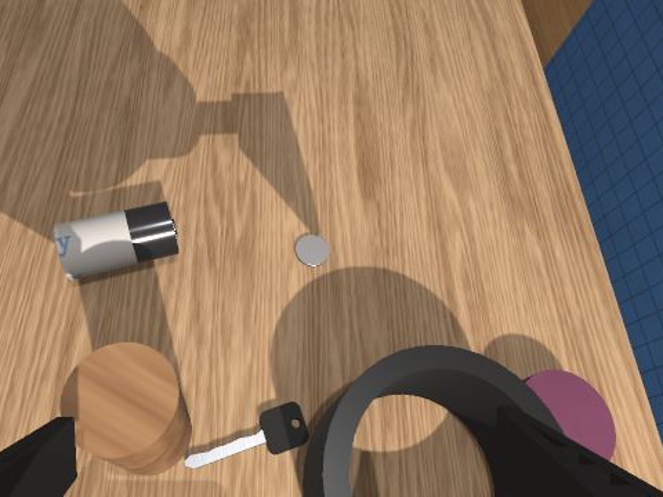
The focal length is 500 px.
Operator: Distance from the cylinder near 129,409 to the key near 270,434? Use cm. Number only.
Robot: 8.5
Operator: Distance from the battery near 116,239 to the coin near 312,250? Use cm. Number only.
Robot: 9.6
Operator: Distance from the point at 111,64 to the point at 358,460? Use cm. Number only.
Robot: 26.0
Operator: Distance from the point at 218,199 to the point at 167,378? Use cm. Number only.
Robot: 13.6
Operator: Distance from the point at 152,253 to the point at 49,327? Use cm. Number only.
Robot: 5.6
